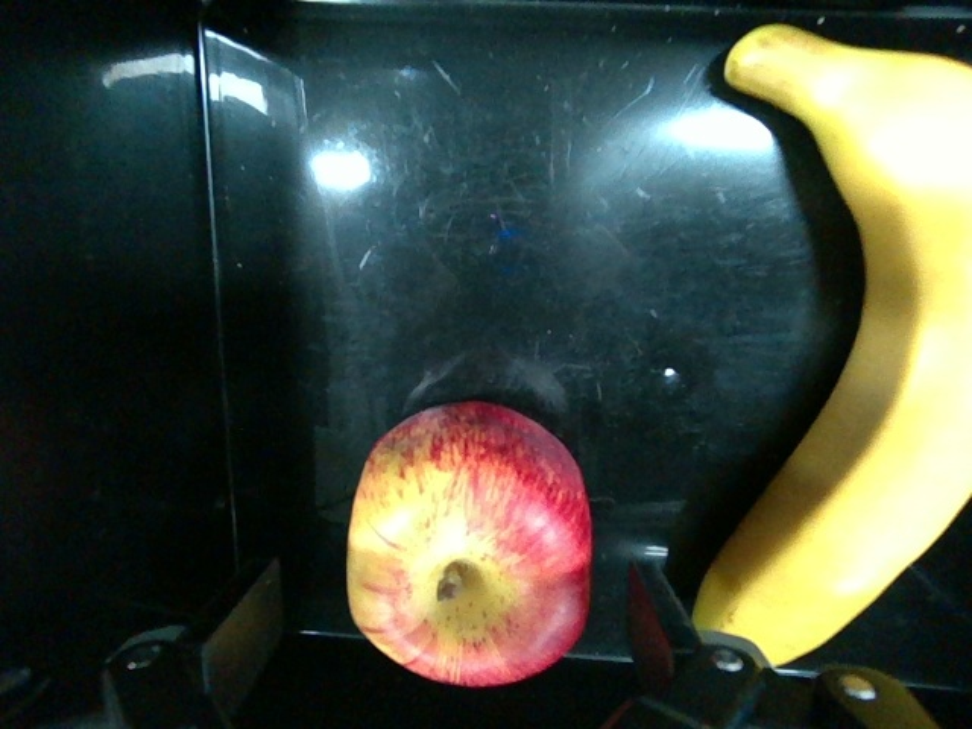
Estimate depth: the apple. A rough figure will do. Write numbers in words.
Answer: one hundred thirty-eight millimetres
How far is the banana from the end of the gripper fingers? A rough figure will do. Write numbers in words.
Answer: one hundred nineteen millimetres
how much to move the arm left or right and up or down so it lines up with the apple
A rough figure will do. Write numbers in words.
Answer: six millimetres to the right / twenty-eight millimetres up
